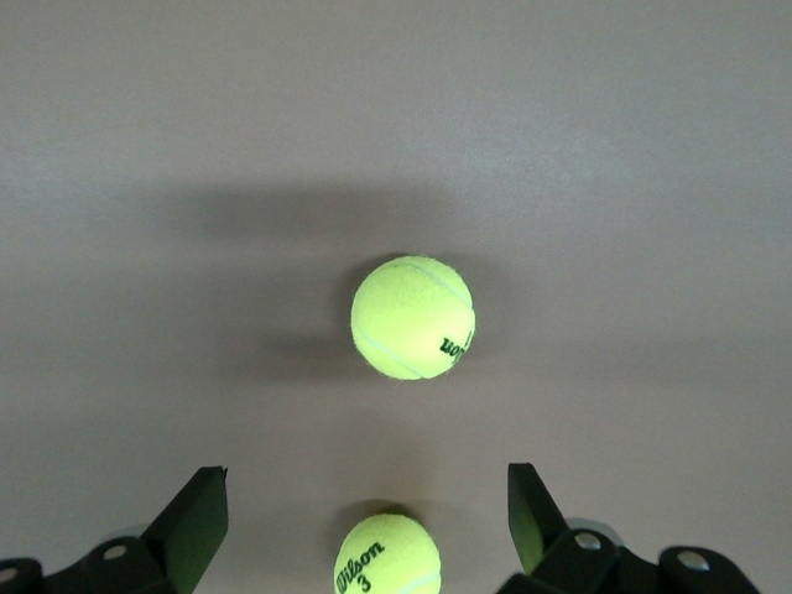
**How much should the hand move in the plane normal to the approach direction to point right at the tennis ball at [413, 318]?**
0.8 in right and 1.6 in up

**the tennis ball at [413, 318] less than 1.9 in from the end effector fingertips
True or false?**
false

